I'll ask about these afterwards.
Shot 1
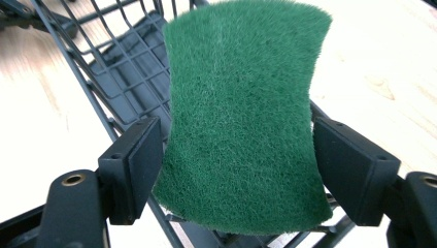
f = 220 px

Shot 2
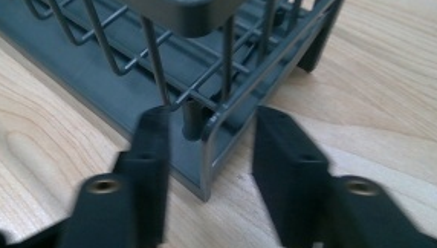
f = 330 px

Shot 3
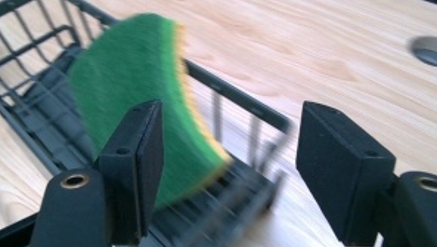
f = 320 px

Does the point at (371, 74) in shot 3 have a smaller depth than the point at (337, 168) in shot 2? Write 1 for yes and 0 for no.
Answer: 0
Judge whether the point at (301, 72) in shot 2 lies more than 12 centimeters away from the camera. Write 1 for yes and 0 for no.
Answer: 1
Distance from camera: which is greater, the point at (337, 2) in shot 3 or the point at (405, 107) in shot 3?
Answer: the point at (337, 2) in shot 3
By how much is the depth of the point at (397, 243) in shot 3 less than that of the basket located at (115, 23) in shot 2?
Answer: 10.4 centimeters
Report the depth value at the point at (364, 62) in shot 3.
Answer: about 32.7 centimeters
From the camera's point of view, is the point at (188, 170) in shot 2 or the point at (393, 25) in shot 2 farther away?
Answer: the point at (393, 25) in shot 2
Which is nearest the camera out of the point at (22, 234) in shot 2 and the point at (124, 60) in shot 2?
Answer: the point at (22, 234) in shot 2
